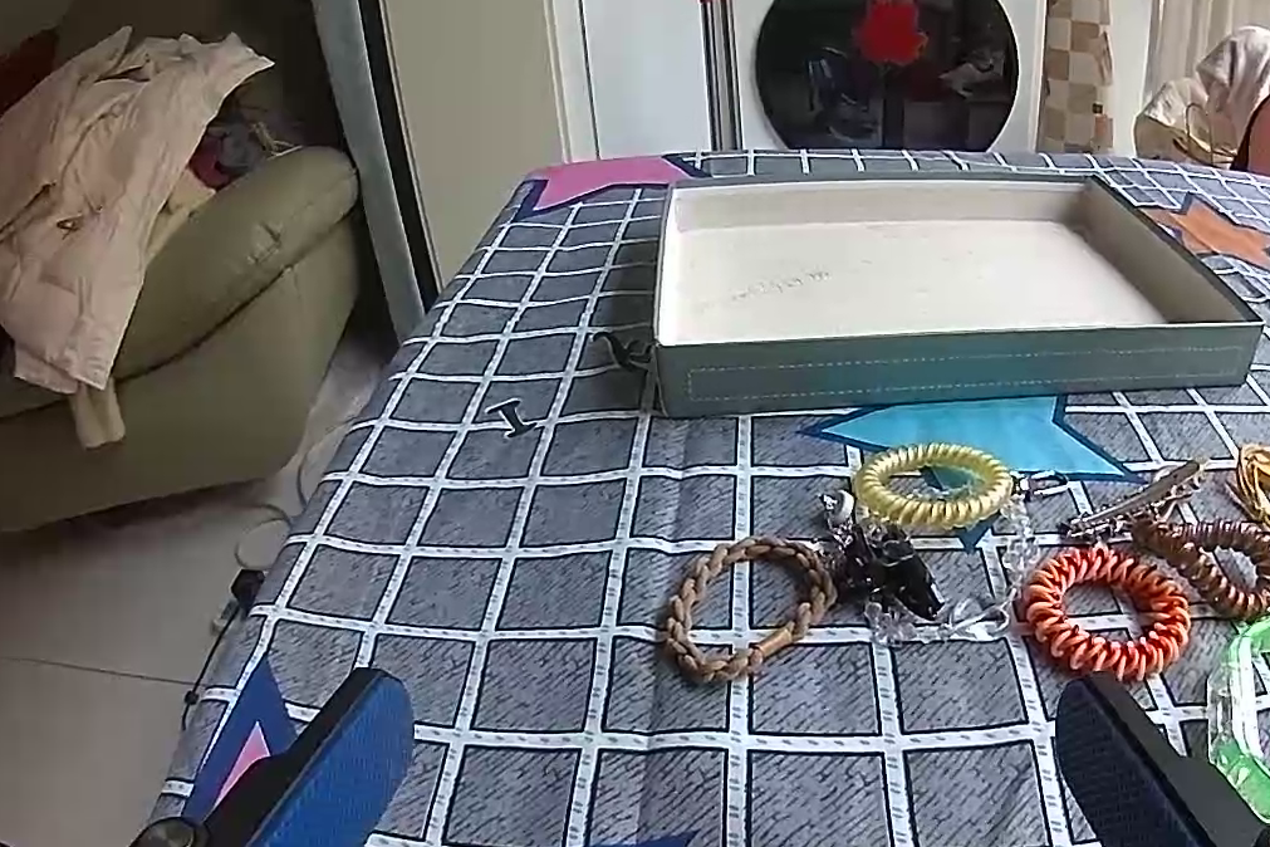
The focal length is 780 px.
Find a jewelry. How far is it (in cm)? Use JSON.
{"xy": [944, 514], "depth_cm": 25.1}
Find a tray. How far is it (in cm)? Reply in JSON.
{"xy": [803, 293], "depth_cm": 40.2}
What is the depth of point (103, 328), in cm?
75.4
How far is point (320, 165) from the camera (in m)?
1.02
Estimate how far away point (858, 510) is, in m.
0.27
